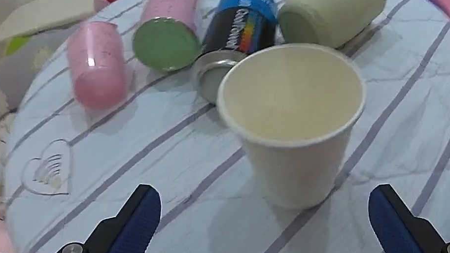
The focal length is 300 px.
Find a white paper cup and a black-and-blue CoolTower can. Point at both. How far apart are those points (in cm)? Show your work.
White paper cup: pixel (292, 103), depth ≈ 17.6 cm
Black-and-blue CoolTower can: pixel (243, 27), depth ≈ 23.8 cm
Gap across the image ≈ 6.9 cm
Depth gap = 23.8 − 17.6 = 6.2 cm
Distance = √(gap across the image² + depth gap²) = √(6.9² + 6.2²) = 9.3 cm
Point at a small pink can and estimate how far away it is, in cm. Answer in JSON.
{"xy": [95, 47], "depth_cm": 25.0}
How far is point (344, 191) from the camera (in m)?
0.20
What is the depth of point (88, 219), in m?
0.19
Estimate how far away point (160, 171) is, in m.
0.22
